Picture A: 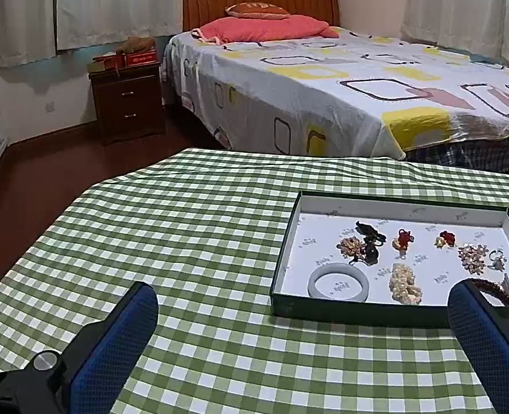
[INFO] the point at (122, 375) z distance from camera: 8.9cm
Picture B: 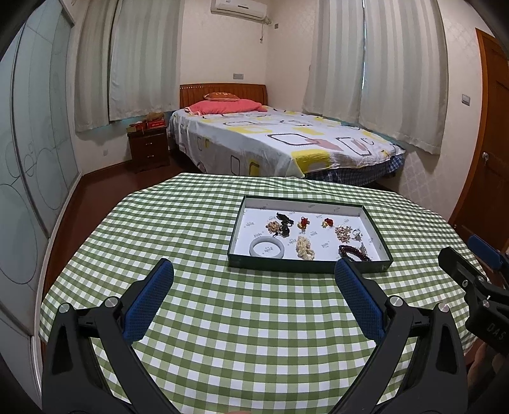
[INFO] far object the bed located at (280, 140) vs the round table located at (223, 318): the bed
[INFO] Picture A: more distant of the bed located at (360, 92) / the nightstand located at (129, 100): the nightstand
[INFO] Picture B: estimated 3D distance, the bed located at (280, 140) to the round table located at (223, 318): 81.7cm
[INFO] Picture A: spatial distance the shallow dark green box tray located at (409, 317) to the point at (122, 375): 31.0cm
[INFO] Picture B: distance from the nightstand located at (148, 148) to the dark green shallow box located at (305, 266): 215.3cm
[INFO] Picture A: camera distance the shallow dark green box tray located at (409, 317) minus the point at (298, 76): -69.9cm
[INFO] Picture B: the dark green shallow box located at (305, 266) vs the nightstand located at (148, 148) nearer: the dark green shallow box
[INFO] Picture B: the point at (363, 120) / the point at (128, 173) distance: 264.3cm
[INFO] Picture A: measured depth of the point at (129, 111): 212.0cm
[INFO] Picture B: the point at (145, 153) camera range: 189.6cm
